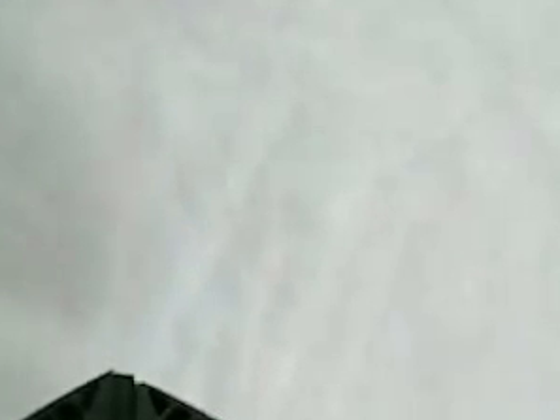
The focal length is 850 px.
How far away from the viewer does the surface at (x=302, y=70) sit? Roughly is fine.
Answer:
approximately 13 centimeters
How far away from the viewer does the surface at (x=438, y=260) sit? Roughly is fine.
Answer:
approximately 14 centimeters
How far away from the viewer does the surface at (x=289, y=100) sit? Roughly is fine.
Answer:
approximately 13 centimeters
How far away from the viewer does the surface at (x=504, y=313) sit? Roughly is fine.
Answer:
approximately 14 centimeters
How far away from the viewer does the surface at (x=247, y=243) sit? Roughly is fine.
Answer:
approximately 14 centimeters
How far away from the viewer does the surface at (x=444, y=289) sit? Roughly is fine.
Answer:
approximately 14 centimeters
